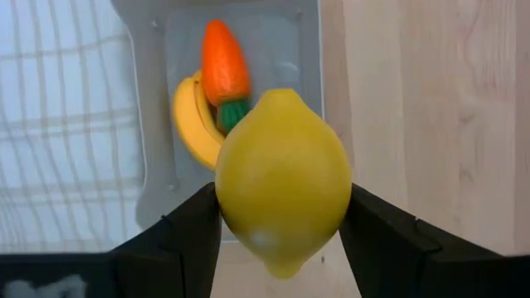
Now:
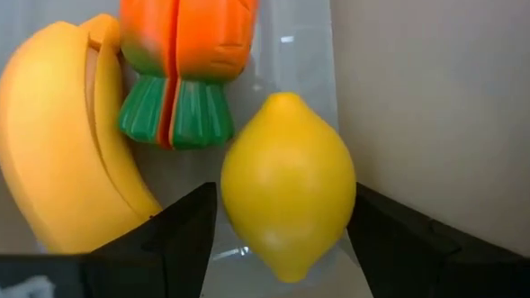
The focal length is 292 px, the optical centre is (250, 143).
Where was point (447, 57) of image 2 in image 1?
[335, 86]
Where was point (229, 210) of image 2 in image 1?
moved
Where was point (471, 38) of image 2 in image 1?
[345, 77]
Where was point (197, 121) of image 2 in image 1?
[226, 114]
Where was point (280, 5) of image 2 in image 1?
[260, 69]
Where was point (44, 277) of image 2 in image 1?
on the gripper
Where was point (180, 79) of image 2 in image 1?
[220, 100]
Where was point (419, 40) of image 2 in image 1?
[322, 79]
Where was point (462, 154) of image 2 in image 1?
[349, 130]
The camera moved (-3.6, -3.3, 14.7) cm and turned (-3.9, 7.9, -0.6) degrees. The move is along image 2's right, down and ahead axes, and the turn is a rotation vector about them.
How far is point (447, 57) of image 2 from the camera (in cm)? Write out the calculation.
Match in image 1: (335, 86)
Lens distortion: small
Without the rotation = (335, 86) rotated by (3.9, -7.9, 0.6) degrees = (294, 68)
Parallax in x = 294 − 447 = -153 px
Pixels from centre = 294 − 250 = 44 px
Depth = (focal length × move right − pixels from centre × move ahead) ÷ parallax = (292 × (-3.6) − 44 × 14.7) ÷ (-153) = (-1051.2 − 646.8) ÷ (-153) = -1698 ÷ (-153) = 11.1 cm
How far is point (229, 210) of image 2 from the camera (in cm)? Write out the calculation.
Match in image 1: it moved, so can't triangulate
Depth ≈ 8.2 cm
